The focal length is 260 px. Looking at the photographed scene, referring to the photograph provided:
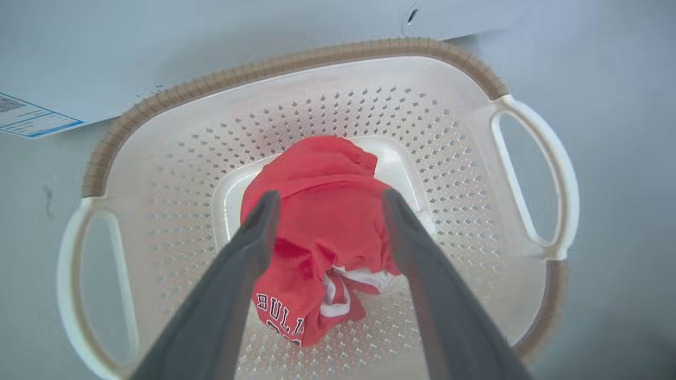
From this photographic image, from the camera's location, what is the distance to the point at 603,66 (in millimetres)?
348

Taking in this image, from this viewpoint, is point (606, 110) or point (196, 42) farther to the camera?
point (606, 110)

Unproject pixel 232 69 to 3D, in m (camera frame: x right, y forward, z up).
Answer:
(-0.073, 0.184, 0.081)

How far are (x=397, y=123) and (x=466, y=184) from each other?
3.91 inches

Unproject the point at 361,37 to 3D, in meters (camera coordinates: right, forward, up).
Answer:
(0.027, 0.271, 0.153)

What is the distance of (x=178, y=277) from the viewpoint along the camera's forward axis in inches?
8.39

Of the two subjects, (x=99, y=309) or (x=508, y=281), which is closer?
(x=508, y=281)

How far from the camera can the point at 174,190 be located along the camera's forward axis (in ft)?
0.727

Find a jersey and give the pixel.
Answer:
[279, 312]

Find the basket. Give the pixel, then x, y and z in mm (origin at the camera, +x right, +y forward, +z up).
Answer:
(296, 60), at (-29, 186, 89)

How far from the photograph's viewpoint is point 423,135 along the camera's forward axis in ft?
0.970

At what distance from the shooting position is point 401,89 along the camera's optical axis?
0.234 meters

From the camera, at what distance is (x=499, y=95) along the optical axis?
0.643 feet

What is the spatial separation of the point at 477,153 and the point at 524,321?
0.459 feet

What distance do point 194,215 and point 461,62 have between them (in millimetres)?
266

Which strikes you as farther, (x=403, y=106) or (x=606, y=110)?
(x=606, y=110)

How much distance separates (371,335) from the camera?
0.241 metres

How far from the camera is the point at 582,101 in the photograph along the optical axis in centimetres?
34.3

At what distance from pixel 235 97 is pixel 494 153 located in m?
0.219
